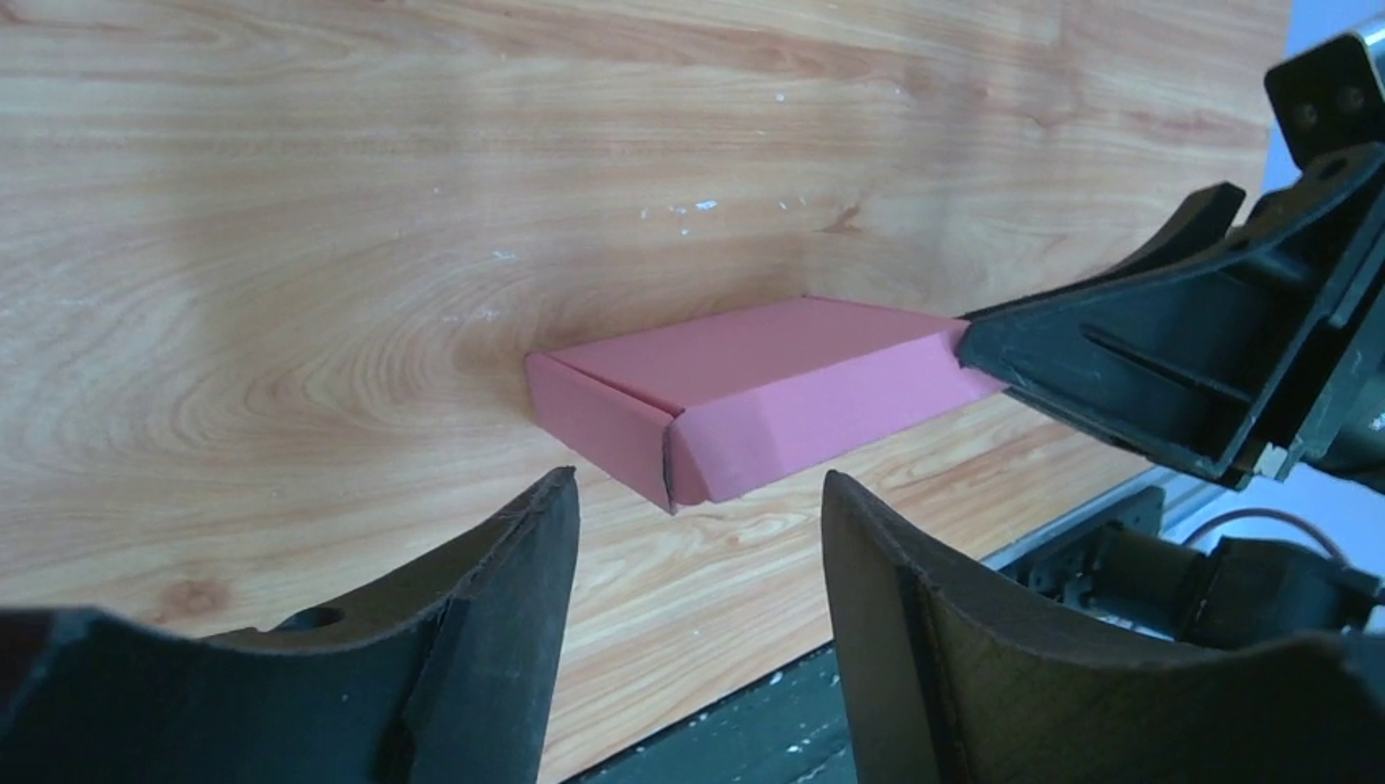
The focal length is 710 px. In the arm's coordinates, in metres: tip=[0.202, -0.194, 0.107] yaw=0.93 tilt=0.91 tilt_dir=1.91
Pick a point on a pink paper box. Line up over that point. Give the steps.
Pink paper box: pixel (709, 404)
Going straight down, the gripper lands at: (629, 452)
Gap right in the picture ≈ 0.016 m
Gap up in the picture ≈ 0.012 m
Picture right, in the arm's axes = (cos(yaw), sin(yaw)) = (cos(0.93), sin(0.93)) = (0.598, 0.802)
Picture up, in the arm's axes = (-sin(yaw), cos(yaw)) = (-0.802, 0.598)
Move = gap right × picture right + gap up × picture up = 0.016 × (0.598, 0.802) + 0.012 × (-0.802, 0.598) = (0.000, 0.020) m
Target = tip + move = (0.202, -0.194) + (0.000, 0.020) = (0.202, -0.174) m
Distance to move = √(0.000² + 0.020²) = 0.02000 m
Lined up before the move (within 0.02 m)? 0.02000 ≥ 0.02, so no
